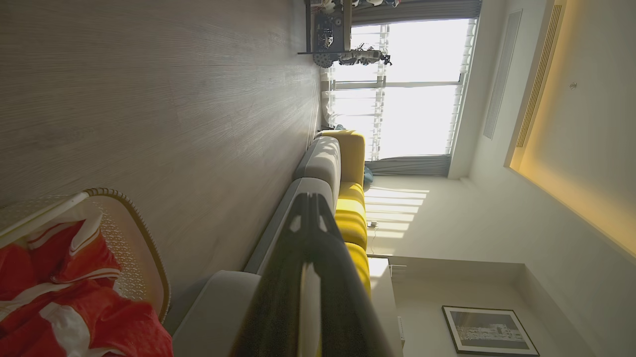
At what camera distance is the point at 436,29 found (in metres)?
3.498

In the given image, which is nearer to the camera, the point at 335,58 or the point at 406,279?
the point at 406,279

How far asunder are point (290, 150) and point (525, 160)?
331.2 cm

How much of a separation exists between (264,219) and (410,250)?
1.815 meters

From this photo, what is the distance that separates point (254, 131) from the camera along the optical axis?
49.59 inches

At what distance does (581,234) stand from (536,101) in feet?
5.596

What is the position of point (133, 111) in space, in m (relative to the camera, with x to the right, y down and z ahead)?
(-0.421, -0.139, 0.552)

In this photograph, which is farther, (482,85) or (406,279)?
(482,85)

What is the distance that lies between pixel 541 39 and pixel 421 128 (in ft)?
5.961

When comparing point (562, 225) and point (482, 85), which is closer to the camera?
point (562, 225)

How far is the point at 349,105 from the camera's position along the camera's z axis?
3963 millimetres

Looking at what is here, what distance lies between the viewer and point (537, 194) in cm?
275.4

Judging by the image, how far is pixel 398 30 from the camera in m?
3.513

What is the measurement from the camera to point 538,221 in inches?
105.84

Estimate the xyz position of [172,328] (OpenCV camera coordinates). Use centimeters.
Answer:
(-33.5, 36.9, 55.1)

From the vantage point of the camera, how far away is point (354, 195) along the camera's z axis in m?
2.905

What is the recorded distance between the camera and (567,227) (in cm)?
231.1
